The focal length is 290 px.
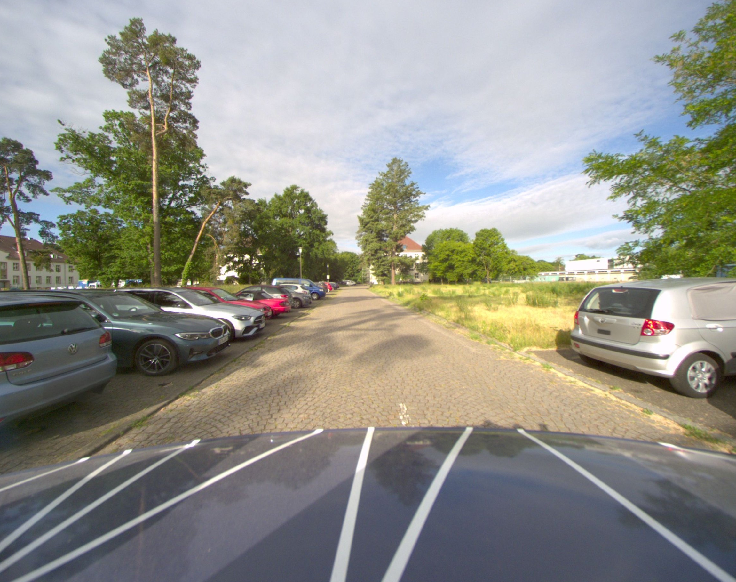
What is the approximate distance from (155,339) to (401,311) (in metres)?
12.1

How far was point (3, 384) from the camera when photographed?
8.76ft

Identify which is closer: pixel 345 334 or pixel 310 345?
pixel 310 345

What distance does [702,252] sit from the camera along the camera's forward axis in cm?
751

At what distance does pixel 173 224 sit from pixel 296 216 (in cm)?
3709

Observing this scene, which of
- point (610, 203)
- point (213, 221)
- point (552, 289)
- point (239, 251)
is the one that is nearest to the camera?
point (610, 203)

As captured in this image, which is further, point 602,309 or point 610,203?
point 610,203

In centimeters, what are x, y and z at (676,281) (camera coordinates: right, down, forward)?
(738, -23, 689)

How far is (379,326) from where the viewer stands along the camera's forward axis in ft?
35.0

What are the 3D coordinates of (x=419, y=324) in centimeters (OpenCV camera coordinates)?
(197, 127, 1116)

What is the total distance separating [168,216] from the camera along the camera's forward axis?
4371 centimetres

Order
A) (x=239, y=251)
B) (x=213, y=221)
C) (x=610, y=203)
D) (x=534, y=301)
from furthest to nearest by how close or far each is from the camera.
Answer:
(x=239, y=251) → (x=213, y=221) → (x=534, y=301) → (x=610, y=203)

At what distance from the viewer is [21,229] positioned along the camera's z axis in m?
40.3

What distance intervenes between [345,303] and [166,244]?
37.5 metres

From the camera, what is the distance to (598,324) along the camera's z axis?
4.46 metres

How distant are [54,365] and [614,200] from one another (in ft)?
35.4

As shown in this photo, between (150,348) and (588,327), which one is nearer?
(588,327)

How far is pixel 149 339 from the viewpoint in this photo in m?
4.95

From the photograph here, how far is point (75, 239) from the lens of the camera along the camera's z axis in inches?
2226

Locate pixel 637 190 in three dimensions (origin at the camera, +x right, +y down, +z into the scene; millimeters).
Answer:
(7164, -2678, 7596)

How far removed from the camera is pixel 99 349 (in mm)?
3793

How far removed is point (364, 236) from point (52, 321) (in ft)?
214

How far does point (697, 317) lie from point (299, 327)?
10.5 meters
